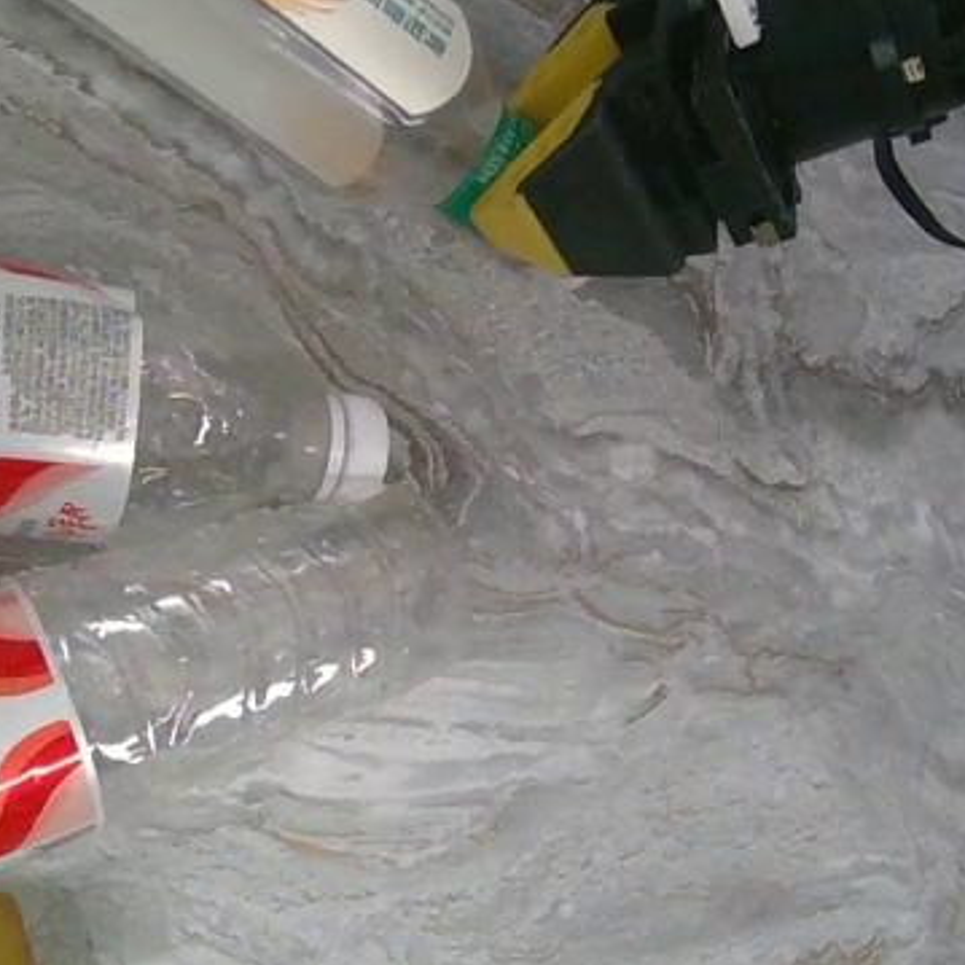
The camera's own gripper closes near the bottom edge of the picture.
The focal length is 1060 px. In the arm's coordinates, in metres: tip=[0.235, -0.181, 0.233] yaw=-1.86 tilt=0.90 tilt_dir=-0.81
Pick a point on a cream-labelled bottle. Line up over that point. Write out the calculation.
Cream-labelled bottle: at (270, 12)
Going straight down, the gripper lands at: (73, 897)
Error right in the picture ≈ 0.012 m
Error up in the picture ≈ 0.233 m
Picture right, in the arm's axes = (cos(yaw), sin(yaw)) = (cos(-1.86), sin(-1.86)) = (-0.285, -0.958)
Picture up, in the arm's axes = (-sin(yaw), cos(yaw)) = (0.958, -0.285)
Move = error right × picture right + error up × picture up = 0.012 × (-0.285, -0.958) + 0.233 × (0.958, -0.285) = (0.220, -0.078) m
Target = tip + move = (0.235, -0.181) + (0.220, -0.078) = (0.455, -0.259) m
Length of the move = √(0.220² + (-0.078)²) = 0.233 m
Already lined up (within 0.02 m)? 0.233 ≥ 0.02, so no
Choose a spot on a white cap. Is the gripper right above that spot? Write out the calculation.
White cap: at (361, 439)
Going straight down, the gripper lands at: (73, 897)
Error right in the picture ≈ 0.053 m
Error up in the picture ≈ 0.121 m
Picture right, in the arm's axes = (cos(yaw), sin(yaw)) = (cos(-1.86), sin(-1.86)) = (-0.285, -0.958)
Picture up, in the arm's axes = (-sin(yaw), cos(yaw)) = (0.958, -0.285)
Move = error right × picture right + error up × picture up = 0.053 × (-0.285, -0.958) + 0.121 × (0.958, -0.285) = (0.101, -0.085) m
Target = tip + move = (0.235, -0.181) + (0.101, -0.085) = (0.336, -0.266) m
Length of the move = √(0.101² + (-0.085)²) = 0.132 m
Lined up (within 0.02 m)? 0.132 ≥ 0.02, so no
